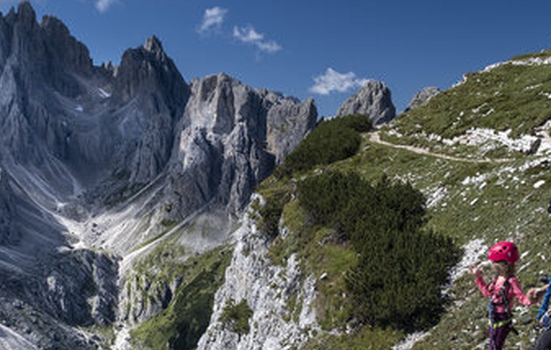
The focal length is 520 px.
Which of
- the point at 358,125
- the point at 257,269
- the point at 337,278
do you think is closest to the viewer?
the point at 337,278

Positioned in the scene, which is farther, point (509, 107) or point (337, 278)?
point (509, 107)

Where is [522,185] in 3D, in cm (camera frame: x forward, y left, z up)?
(3416, -1596, -79)

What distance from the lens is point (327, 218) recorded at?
138 ft

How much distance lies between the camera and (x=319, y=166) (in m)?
64.2

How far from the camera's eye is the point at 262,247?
5169cm

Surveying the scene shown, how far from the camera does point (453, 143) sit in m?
53.8

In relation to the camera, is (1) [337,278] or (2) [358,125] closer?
(1) [337,278]

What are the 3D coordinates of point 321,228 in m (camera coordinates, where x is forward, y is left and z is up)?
(41.82, -3.68, -4.37)

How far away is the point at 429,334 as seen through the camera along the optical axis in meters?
24.1

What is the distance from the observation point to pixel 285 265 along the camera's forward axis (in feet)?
138

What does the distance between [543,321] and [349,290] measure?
2001 centimetres

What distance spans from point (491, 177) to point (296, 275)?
15.7 metres

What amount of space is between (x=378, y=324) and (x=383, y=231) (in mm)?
8248

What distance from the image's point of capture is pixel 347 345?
1081 inches

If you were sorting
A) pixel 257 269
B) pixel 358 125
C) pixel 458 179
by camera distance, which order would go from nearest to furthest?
1. pixel 458 179
2. pixel 257 269
3. pixel 358 125

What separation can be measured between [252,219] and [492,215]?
1125 inches

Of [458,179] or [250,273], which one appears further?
[250,273]

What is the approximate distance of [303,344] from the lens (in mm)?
31547

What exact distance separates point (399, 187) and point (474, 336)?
20181mm

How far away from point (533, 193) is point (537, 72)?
45.1 meters

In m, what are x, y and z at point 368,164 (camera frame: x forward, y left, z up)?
(56.36, -9.96, 0.99)

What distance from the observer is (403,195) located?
129 feet
